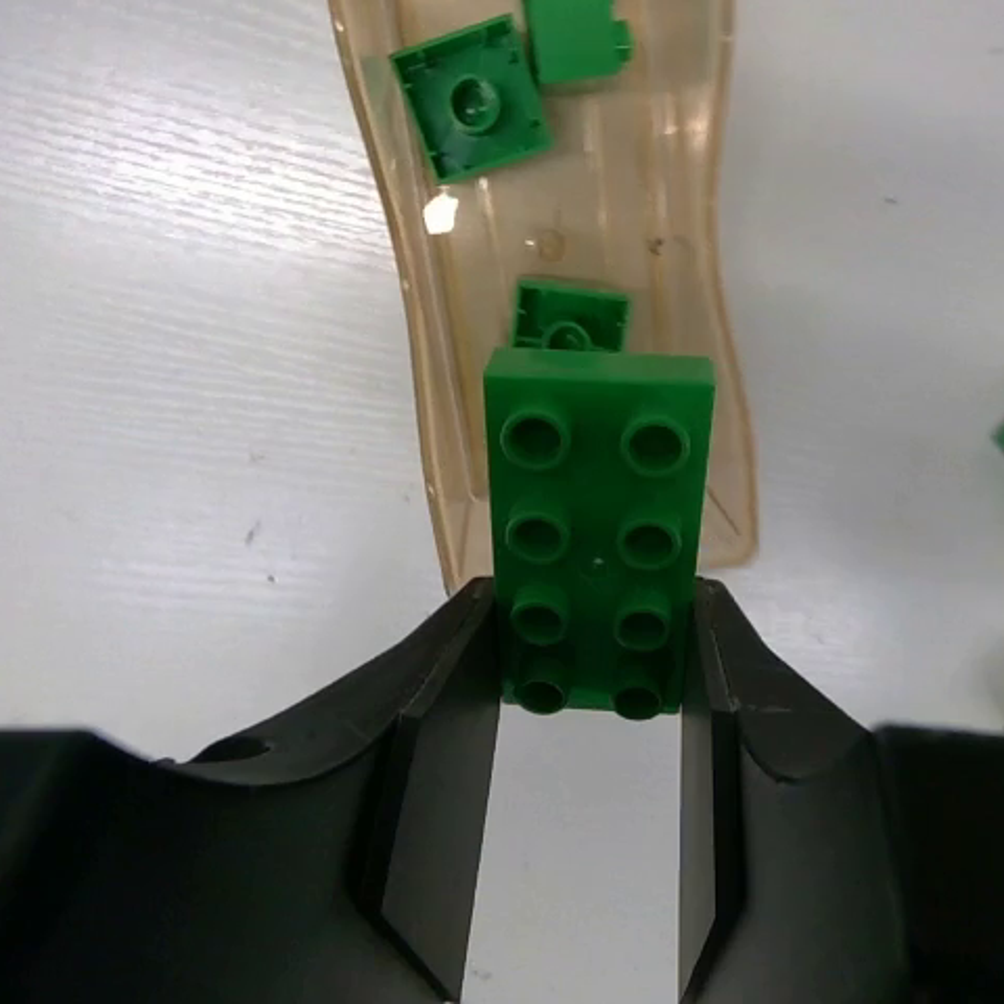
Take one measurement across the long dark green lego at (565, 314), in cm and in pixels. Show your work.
Real size ≈ 3.1 cm
Edges: (515, 311), (628, 319)
Size in the image = √((628 − 515)² + (319 − 311)²) = 113 px
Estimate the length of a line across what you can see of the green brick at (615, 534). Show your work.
Real size ≈ 3.0 cm
Edges: (492, 528), (697, 539)
Size in the image = √((697 − 492)² + (539 − 528)²) = 205 px
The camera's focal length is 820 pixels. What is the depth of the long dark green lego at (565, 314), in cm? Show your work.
Distance = focal length × real size ÷ size in the image = 820 × 3.1 ÷ 113 = 22.5 cm
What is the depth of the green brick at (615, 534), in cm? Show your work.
Distance = focal length × real size ÷ size in the image = 820 × 3.0 ÷ 205 = 12.0 cm
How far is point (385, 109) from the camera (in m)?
0.22
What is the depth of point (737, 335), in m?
0.26
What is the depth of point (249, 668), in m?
0.28
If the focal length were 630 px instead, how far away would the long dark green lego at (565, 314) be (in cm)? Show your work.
Distance = focal length × real size ÷ size in the image = 630 × 3.1 ÷ 113 = 17.3 cm
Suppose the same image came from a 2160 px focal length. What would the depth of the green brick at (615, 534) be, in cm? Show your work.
Distance = focal length × real size ÷ size in the image = 2160 × 3.0 ÷ 205 = 31.6 cm
